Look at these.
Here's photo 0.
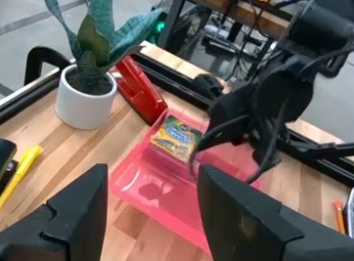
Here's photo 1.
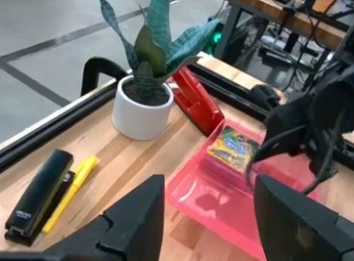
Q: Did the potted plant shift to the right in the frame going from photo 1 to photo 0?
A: no
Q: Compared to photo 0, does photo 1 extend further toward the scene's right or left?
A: left
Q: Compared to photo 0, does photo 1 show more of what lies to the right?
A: no
